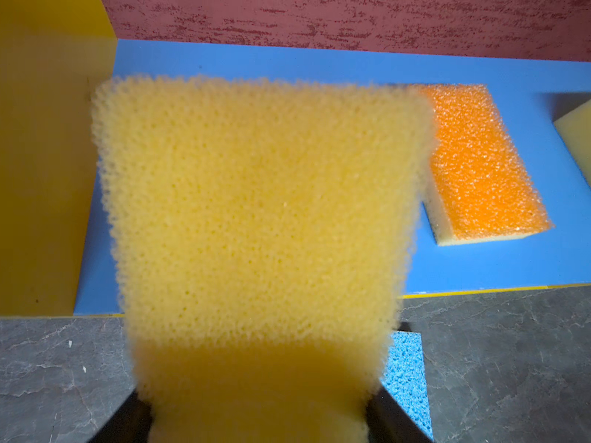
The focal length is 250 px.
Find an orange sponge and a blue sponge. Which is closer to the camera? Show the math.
Orange sponge: at (481, 202), depth ≈ 16.6 cm
Blue sponge: at (405, 377), depth ≈ 26.6 cm
Comparison: 16.6 < 26.6
Closer to the camera: orange sponge
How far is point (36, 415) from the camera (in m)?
0.237
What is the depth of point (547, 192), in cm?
19.9
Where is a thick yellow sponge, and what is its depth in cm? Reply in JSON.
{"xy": [262, 182], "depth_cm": 5.4}
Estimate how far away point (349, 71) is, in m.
0.220
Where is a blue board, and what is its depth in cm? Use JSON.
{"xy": [523, 102], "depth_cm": 22.8}
